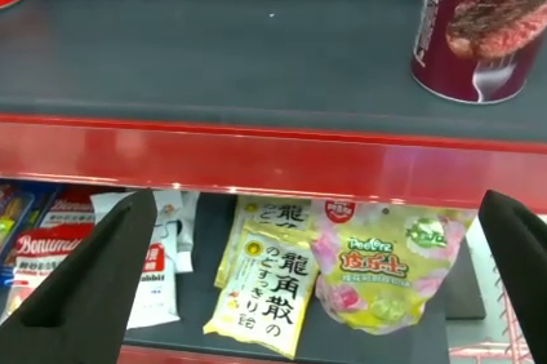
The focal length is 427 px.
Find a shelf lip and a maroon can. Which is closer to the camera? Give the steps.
Shelf lip: at (258, 154), depth ≈ 24.2 cm
Maroon can: at (485, 37), depth ≈ 20.8 cm
Depths: 20.8 < 24.2
Closer: maroon can
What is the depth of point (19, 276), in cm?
64.3
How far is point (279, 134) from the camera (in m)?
0.236
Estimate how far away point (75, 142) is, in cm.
25.4
